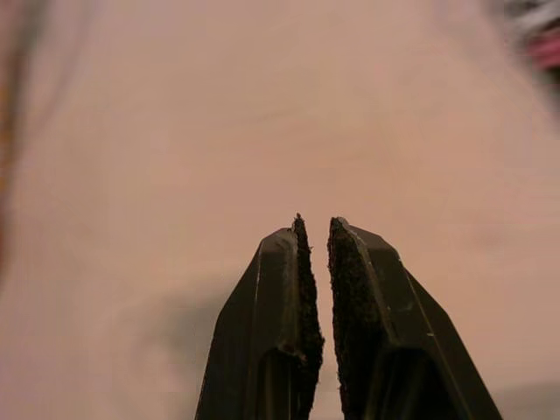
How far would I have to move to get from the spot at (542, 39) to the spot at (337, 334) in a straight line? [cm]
~40.8 cm

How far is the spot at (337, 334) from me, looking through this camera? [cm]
~8.4 cm

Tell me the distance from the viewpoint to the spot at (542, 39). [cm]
~34.8 cm

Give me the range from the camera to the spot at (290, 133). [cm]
~35.6 cm

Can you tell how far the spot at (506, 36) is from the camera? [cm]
~38.0 cm

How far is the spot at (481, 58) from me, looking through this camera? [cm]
~37.3 cm

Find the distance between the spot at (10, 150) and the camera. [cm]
~36.5 cm

